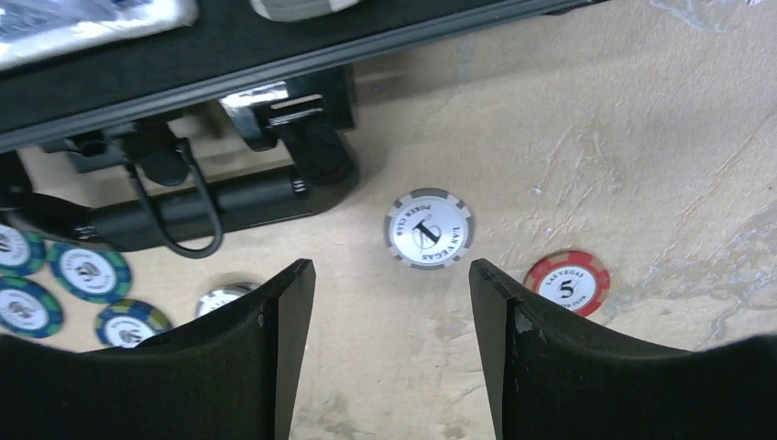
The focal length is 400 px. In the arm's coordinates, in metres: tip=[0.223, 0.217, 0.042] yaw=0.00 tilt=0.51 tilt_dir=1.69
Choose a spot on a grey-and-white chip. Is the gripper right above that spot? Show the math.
Grey-and-white chip: pixel (430, 222)
Where the gripper would land: (397, 231)
Gap right in the image ≈ 0.014 m
Gap up in the image ≈ 0.004 m
Image right, in the arm's axes = (cos(yaw), sin(yaw)) = (cos(0.00), sin(0.00)) = (1.000, 0.000)
Image up, in the arm's axes = (-sin(yaw), cos(yaw)) = (0.000, 1.000)
Move = gap right · image right + gap up · image up = 0.014 · (1.000, 0.000) + 0.004 · (0.000, 1.000) = (0.014, 0.004) m
Goal = tip + move = (0.223, 0.217) + (0.014, 0.004) = (0.237, 0.221) m
Distance to move = √(0.014² + 0.004²) = 0.015 m
Lined up (within 0.02 m)? 0.015 < 0.02, so yes
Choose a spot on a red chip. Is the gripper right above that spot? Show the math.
Red chip: pixel (567, 277)
Where the gripper would land: (397, 231)
Gap right in the image ≈ 0.079 m
Gap up in the image ≈ -0.022 m
Image right, in the arm's axes = (cos(yaw), sin(yaw)) = (cos(0.00), sin(0.00)) = (1.000, 0.000)
Image up, in the arm's axes = (-sin(yaw), cos(yaw)) = (0.000, 1.000)
Move = gap right · image right + gap up · image up = 0.079 · (1.000, 0.000) + (-0.022) · (0.000, 1.000) = (0.079, -0.022) m
Goal = tip + move = (0.223, 0.217) + (0.079, -0.022) = (0.302, 0.195) m
Distance to move = √(0.079² + (-0.022)²) = 0.082 m
Lined up (within 0.02 m)? 0.082 ≥ 0.02, so no
